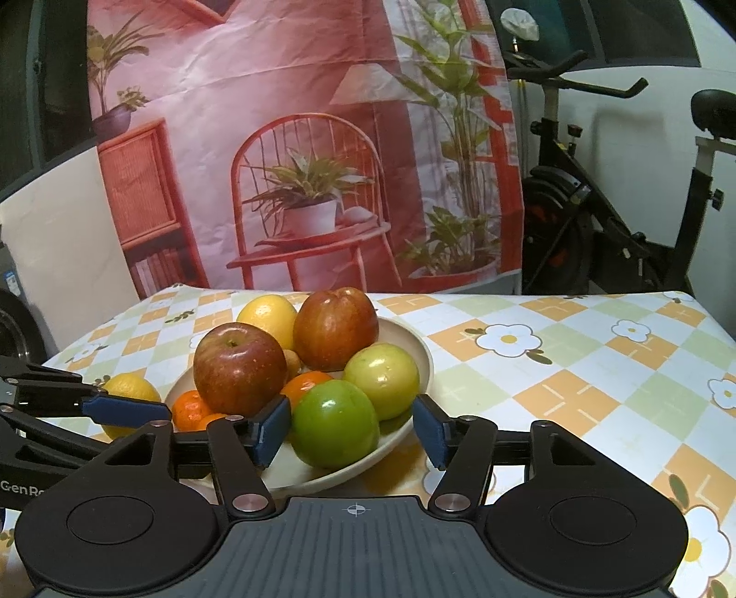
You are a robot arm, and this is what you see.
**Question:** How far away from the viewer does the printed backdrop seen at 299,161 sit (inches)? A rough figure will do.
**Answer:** Roughly 32 in.

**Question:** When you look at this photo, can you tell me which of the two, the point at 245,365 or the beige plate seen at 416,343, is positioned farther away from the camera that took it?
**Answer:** The beige plate seen at 416,343.

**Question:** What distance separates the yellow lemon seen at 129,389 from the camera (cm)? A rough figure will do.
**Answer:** Roughly 20 cm.

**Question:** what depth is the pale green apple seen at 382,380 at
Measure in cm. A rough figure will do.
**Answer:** Roughly 19 cm.

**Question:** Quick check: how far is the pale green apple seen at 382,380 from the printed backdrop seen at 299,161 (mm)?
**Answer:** Roughly 783 mm.

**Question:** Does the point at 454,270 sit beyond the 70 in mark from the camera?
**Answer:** Nope.

